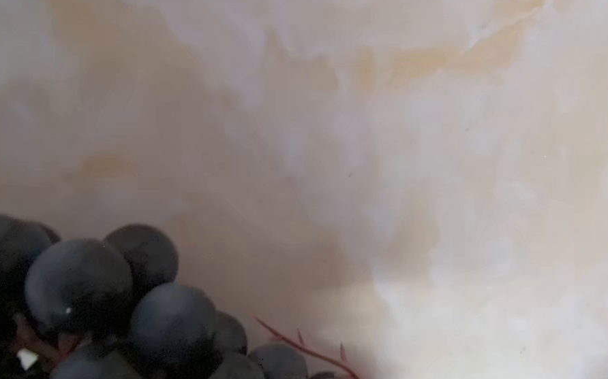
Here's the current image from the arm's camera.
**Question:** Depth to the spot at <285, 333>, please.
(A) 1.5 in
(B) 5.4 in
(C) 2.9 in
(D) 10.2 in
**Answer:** (B) 5.4 in

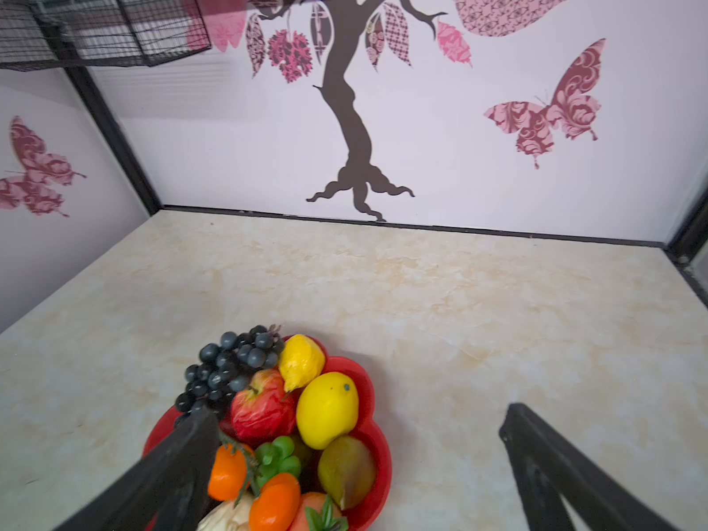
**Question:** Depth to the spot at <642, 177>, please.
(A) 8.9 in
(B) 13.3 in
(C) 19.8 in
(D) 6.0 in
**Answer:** (C) 19.8 in

